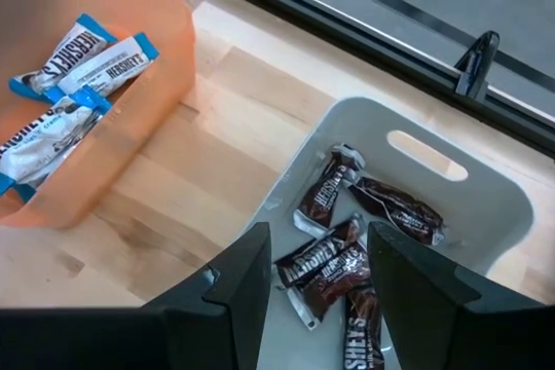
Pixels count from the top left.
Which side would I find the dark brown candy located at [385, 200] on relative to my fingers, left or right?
Right
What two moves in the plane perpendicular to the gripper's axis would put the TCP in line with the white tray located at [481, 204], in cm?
Right 11 cm, then down 3 cm
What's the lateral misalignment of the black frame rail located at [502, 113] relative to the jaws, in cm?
Right 17 cm
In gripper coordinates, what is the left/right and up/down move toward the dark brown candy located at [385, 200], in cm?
Right 6 cm, then down 4 cm
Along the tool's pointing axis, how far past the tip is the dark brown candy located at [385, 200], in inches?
About 5 in
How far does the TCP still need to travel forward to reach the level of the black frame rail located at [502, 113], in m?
About 0.19 m
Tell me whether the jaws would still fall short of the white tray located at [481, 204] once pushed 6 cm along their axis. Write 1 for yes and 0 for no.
1
